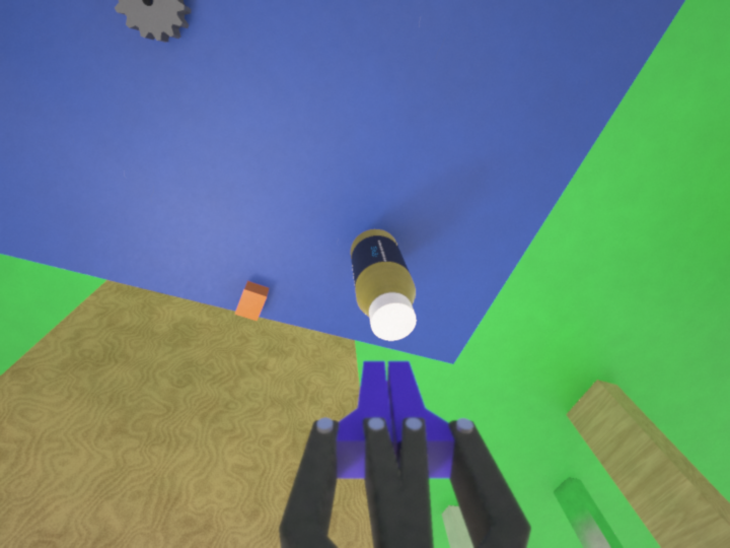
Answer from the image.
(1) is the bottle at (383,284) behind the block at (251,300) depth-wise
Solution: no
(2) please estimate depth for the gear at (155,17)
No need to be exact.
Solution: roughly 22 cm
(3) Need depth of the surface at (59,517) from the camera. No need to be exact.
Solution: roughly 39 cm
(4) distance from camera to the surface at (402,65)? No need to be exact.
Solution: roughly 26 cm
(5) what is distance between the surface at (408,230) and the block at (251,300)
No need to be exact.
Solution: roughly 16 cm
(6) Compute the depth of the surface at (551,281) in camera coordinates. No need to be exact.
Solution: roughly 130 cm
